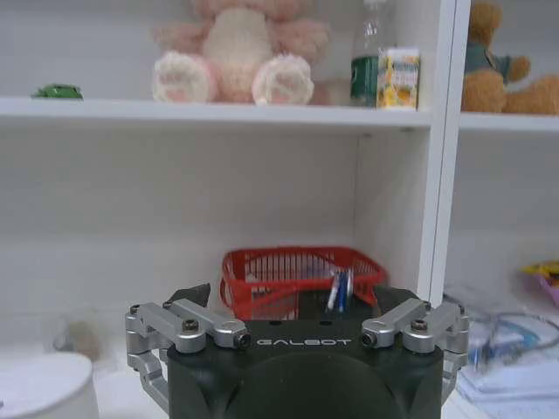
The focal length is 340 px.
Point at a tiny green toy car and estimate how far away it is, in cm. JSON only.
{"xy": [58, 91], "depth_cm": 39.3}
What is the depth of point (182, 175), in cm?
61.5
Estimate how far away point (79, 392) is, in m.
0.29
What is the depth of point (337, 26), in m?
0.60
